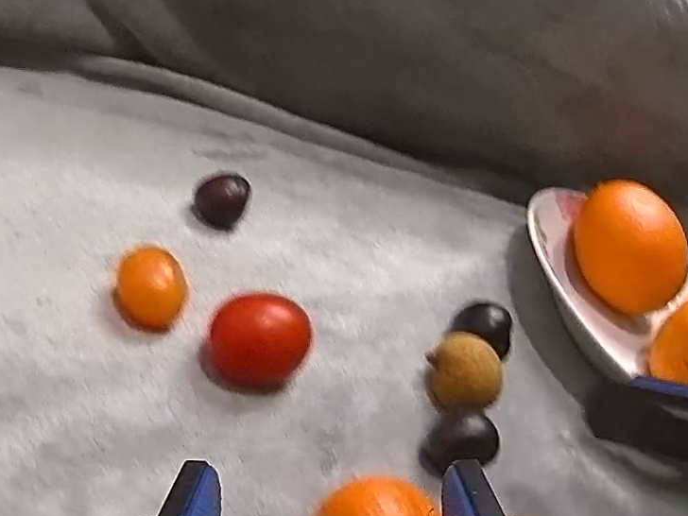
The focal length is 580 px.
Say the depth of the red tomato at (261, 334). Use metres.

~0.175 m.

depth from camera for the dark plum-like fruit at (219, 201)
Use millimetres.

~226 mm.

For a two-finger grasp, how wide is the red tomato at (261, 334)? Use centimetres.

~3.2 cm.

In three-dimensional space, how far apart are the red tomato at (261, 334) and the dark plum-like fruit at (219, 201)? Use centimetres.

~7.6 cm.

